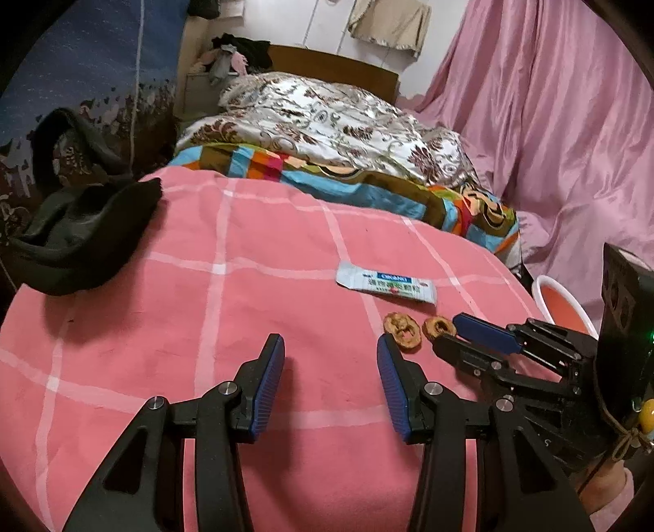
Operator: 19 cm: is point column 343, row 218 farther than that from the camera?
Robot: Yes.
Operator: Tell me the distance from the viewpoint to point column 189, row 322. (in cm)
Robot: 12.6 cm.
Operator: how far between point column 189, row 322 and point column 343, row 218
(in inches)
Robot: 7.2 in.
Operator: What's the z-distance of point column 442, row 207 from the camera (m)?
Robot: 0.643 m.
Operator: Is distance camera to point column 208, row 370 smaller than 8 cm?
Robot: No.
